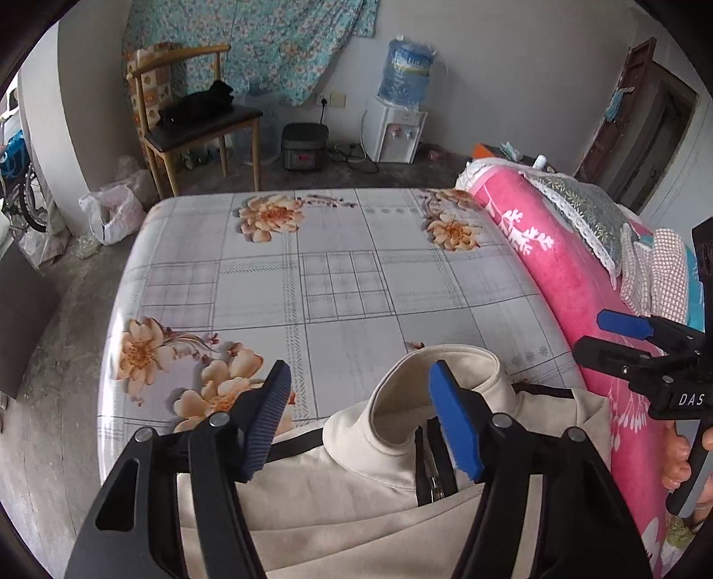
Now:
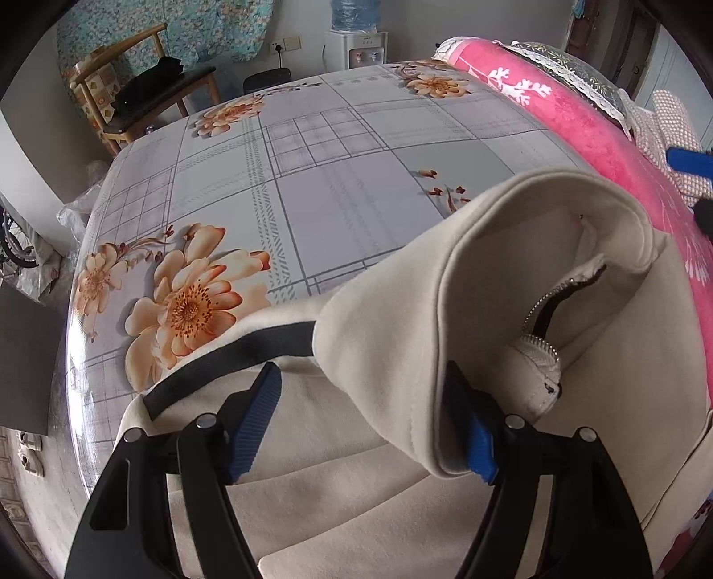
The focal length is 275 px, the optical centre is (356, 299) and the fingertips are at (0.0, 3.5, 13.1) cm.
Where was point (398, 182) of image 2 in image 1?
[393, 352]
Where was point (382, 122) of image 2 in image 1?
[396, 278]
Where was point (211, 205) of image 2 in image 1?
[251, 330]
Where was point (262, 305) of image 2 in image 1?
[288, 429]
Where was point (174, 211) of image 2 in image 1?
[218, 319]
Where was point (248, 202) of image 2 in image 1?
[282, 340]
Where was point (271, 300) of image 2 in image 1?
[294, 426]
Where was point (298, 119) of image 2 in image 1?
[330, 254]
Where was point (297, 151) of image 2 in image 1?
[325, 297]
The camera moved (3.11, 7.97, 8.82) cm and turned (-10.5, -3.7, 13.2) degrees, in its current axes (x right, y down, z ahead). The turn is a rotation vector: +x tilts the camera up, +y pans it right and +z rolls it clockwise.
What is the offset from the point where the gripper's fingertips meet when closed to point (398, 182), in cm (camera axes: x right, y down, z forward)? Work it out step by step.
In image 1: (393, 352)
Lens distortion: too large to triangulate
Depth by eye ≈ 19.4 cm
Right of the camera ≈ 3.2 cm
Down from the camera ≈ -8.9 cm
From the fingertips = (right, down, depth) − fingertips = (3.2, -8.9, 19.4) − (0.0, 3.5, 13.1) = (3.2, -12.4, 6.3) cm
Is that point where the fingertips would close? no
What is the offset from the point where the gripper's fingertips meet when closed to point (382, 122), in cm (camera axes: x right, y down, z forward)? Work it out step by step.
In image 1: (396, 278)
Lens distortion: too large to triangulate
Depth by eye ≈ 23.3 cm
Right of the camera ≈ 2.6 cm
Down from the camera ≈ -17.8 cm
From the fingertips = (right, down, depth) − fingertips = (2.6, -17.8, 23.3) − (0.0, 3.5, 13.1) = (2.6, -21.3, 10.2) cm
Is that point where the fingertips would close? no
